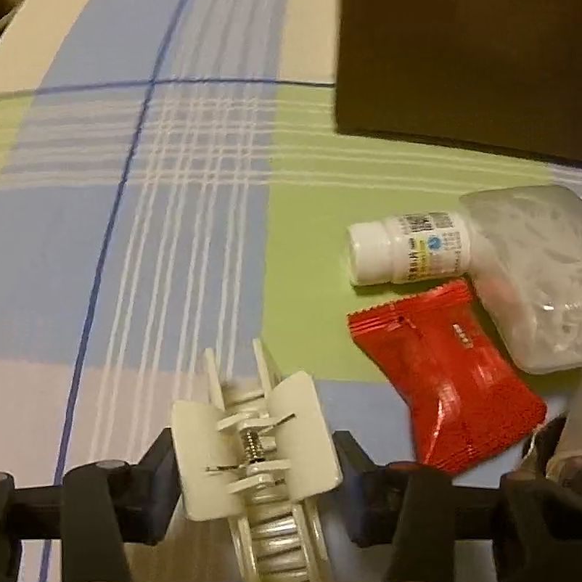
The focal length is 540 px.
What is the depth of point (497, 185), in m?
0.244
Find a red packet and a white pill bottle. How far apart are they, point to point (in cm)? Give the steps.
Red packet: pixel (469, 404), depth ≈ 16.5 cm
White pill bottle: pixel (416, 247), depth ≈ 19.8 cm
Gap across the image ≈ 5.5 cm
Depth gap = 19.8 - 16.5 = 3.3 cm
Distance = √(gap across the image² + depth gap²) = √(5.5² + 3.3²) = 6.4 cm
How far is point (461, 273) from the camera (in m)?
0.208
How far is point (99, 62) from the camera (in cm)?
30.2
